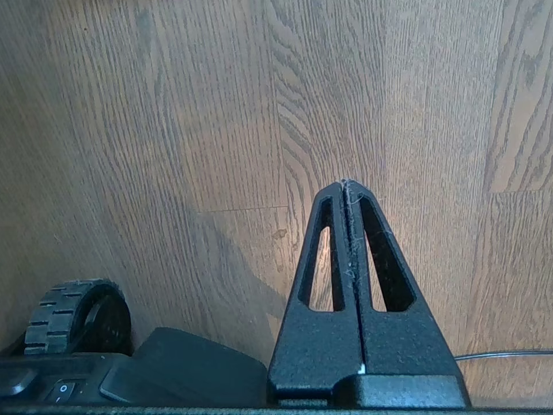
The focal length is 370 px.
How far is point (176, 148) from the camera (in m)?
0.45
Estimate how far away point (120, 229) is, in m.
0.50
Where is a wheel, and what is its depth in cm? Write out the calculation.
Location: (80, 317)
Opposite edges: (31, 317), (129, 316)
Apparent size = sqrt((129 - 31)**2 + (317 - 316)**2) = 98 px
Actual size ~ 12.0 cm
Depth = focal length * actual size / apparent size = 370 * 12.0 / 98 = 45.3 cm
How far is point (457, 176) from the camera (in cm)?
45.4
